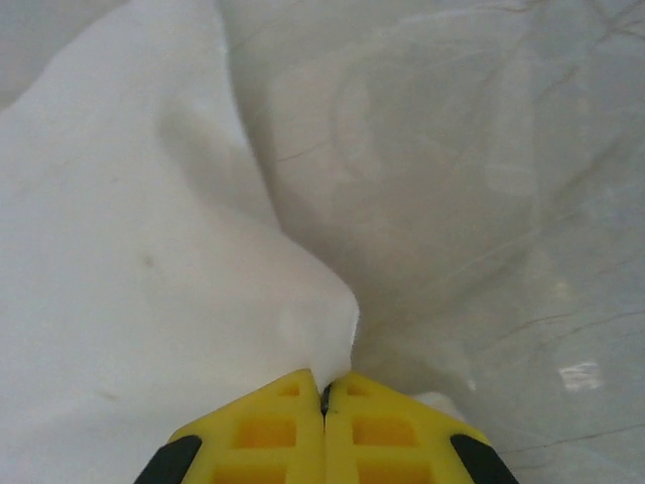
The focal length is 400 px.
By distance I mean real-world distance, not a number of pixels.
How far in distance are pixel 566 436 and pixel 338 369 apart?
67 mm

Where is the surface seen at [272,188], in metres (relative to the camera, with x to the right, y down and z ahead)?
(-0.011, -0.014, 0.101)

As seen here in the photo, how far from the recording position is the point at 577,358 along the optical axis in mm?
96

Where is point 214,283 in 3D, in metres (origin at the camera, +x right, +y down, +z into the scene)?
(-0.029, 0.011, 0.111)

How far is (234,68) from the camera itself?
0.09 m

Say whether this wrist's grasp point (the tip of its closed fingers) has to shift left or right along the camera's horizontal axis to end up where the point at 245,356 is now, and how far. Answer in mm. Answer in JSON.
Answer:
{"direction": "left", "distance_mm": 23}

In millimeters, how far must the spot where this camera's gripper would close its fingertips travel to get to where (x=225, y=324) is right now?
38

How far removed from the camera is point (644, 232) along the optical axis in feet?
0.27

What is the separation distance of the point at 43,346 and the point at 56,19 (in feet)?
0.34

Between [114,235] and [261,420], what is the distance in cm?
7.6

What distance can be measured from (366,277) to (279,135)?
0.137 feet

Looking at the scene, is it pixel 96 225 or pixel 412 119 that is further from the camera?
pixel 96 225

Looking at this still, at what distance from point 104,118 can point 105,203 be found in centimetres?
2.4

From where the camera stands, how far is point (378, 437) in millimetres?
73

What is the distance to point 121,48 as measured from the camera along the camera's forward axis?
98 mm

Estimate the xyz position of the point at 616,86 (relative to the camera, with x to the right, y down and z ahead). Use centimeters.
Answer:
(5.8, -3.1, 7.6)

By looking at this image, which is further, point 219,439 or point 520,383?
point 520,383

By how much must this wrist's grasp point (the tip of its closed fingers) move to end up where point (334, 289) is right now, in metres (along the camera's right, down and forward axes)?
(0.003, -0.023, 0.010)

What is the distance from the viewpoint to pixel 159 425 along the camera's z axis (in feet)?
0.45

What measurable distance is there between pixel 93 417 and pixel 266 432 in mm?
105

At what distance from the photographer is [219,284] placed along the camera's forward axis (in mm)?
111

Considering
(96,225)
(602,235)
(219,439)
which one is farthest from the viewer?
(96,225)

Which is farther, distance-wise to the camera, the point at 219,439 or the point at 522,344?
the point at 522,344

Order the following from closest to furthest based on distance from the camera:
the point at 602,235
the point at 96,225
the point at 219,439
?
the point at 219,439, the point at 602,235, the point at 96,225

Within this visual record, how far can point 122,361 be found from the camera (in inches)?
5.11

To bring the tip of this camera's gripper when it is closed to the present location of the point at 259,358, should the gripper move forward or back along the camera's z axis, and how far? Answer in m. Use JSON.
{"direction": "forward", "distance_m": 0.021}

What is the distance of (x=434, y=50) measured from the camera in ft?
0.27
